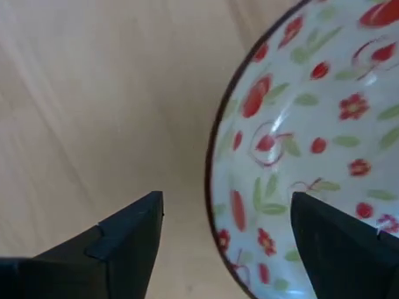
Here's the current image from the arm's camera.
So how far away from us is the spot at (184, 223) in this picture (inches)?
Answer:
That's 5.7 inches.
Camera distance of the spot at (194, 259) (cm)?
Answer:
14.9 centimetres or so.
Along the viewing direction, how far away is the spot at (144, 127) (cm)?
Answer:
It's 13.3 centimetres away.
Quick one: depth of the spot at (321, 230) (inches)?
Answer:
Roughly 3.1 inches.
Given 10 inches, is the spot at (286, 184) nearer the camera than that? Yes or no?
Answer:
Yes.
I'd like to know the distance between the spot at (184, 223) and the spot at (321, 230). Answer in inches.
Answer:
The distance is about 3.1 inches.
